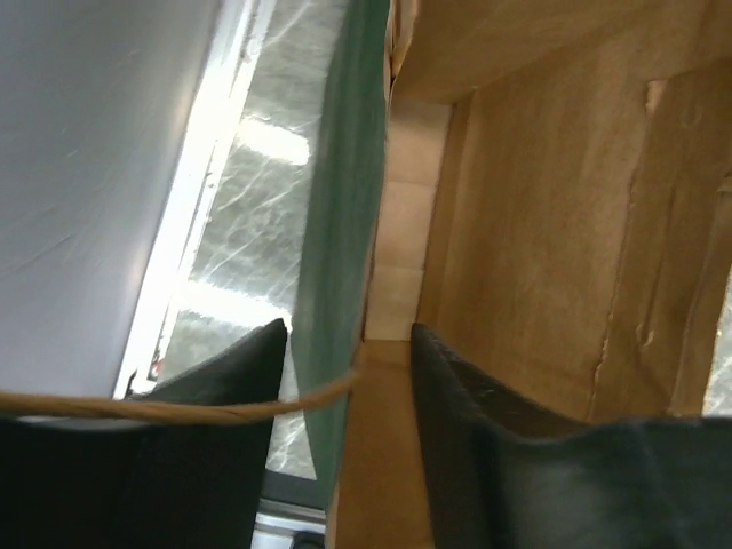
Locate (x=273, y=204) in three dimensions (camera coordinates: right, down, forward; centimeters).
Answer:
(-7.3, -5.9, 36.3)

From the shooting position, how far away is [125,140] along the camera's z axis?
28.4cm

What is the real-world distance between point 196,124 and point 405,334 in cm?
24.4

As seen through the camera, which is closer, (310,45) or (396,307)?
(310,45)

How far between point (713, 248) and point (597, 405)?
66 millimetres

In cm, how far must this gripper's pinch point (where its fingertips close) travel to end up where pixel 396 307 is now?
24.8

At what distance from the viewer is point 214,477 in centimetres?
7.9

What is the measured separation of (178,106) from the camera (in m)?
0.328

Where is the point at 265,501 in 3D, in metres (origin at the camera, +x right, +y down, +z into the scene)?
(-0.091, 0.207, 0.411)

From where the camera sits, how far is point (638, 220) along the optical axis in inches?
6.04

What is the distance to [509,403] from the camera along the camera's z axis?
8.1 centimetres

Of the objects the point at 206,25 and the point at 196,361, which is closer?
the point at 206,25

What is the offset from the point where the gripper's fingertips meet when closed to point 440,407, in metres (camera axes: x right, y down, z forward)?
(0.021, 0.007, -0.063)

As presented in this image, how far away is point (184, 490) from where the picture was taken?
66 millimetres

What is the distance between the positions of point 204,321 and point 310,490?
188 mm

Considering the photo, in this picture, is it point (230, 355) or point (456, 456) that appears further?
point (230, 355)

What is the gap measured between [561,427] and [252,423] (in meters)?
0.069

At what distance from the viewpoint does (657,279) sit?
0.145 m

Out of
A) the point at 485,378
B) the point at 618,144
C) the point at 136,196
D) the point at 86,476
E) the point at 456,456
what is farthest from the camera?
the point at 136,196

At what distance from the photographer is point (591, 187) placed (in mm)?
176

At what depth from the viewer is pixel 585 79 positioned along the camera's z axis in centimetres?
18.6

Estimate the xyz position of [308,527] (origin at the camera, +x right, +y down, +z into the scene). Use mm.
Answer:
(-53, 237, 421)

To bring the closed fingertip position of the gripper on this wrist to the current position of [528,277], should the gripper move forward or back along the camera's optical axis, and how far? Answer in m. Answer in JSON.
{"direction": "forward", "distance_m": 0.060}

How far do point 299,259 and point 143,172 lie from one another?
132 millimetres

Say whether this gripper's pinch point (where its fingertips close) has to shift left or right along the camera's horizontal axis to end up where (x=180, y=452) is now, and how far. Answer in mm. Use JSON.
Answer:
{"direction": "left", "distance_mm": 21}

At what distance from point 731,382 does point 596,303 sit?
17.49 inches

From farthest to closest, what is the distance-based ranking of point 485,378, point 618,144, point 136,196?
1. point 136,196
2. point 618,144
3. point 485,378
